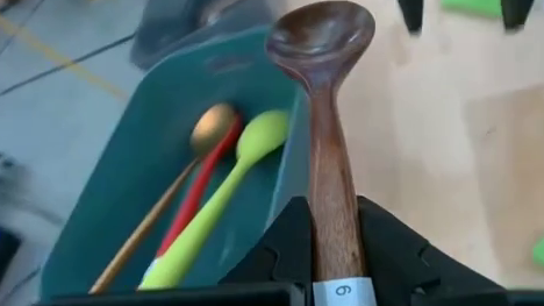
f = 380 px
In camera coordinates, the spot at pixel (136, 51) has a depth of 36 cm.
In camera coordinates, the spot at pixel (78, 21) has a depth of 379 cm.
Looking at the spot at pixel (326, 109) and the spot at pixel (278, 191), the camera sits closer to the spot at pixel (326, 109).
The estimated distance from the spot at pixel (136, 51) to the spot at pixel (210, 69) is 9 cm.
The photo places the spot at pixel (208, 54) at a depth of 30 cm.
In camera coordinates, the spot at pixel (210, 69) has a depth of 31 cm.
